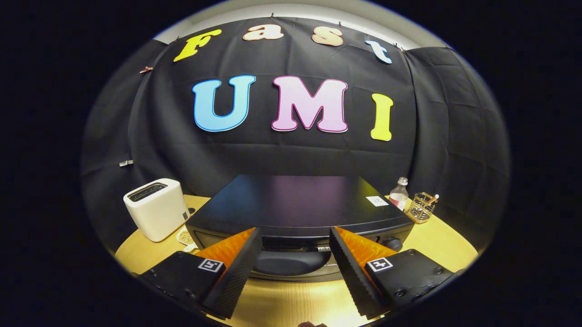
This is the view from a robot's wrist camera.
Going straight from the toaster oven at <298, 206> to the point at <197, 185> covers 65.7 cm.
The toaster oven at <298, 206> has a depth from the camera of 20.5 cm.
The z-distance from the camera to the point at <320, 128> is 65.5 cm.
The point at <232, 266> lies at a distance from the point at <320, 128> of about 67.2 cm.
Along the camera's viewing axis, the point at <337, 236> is 11.7 cm out.
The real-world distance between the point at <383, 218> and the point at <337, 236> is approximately 9.5 cm.
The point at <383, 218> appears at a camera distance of 16.5 cm.
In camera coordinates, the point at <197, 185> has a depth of 63.1 cm.
